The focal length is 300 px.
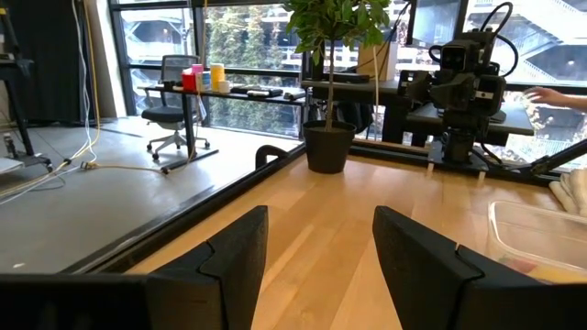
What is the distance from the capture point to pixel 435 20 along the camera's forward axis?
0.872 metres

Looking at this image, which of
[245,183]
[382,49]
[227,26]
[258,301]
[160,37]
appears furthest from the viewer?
[160,37]

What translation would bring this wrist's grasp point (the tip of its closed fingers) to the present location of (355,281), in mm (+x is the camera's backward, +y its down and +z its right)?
(-234, 114, 58)

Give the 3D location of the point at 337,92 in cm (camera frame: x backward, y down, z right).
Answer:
(-111.7, -28.4, 15.4)

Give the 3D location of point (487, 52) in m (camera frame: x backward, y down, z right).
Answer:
(-0.533, -0.208, 0.347)

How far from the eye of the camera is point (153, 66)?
3793 mm

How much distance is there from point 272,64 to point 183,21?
1.245 m

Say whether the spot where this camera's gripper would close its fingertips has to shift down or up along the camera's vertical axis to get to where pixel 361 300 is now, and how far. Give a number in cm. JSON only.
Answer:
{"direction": "down", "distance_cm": 12.3}

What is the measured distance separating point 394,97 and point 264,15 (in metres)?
2.500

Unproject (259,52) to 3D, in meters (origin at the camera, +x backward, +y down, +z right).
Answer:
(-3.204, -1.242, -0.402)

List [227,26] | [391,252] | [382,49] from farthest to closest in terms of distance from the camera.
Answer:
[227,26]
[382,49]
[391,252]

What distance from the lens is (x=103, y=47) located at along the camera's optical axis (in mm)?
3744

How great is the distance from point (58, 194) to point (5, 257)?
2.545ft

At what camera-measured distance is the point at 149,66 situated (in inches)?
150.01

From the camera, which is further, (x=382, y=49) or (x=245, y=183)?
(x=382, y=49)

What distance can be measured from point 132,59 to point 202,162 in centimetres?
210.9

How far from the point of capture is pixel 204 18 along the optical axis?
321.1 centimetres

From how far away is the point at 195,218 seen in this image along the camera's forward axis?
443mm

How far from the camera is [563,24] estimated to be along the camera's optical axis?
84.23 inches

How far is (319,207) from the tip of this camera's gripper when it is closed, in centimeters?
40.3

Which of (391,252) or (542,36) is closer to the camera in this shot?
(391,252)

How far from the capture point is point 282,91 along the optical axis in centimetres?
222.5

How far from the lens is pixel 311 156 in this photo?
0.654 metres

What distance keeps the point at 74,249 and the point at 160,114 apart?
4.858 ft

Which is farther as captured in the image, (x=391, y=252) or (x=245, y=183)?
(x=245, y=183)

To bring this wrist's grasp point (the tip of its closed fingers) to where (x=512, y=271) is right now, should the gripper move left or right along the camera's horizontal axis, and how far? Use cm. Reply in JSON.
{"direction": "right", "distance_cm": 3.6}

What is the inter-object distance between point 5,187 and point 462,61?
3.167 meters
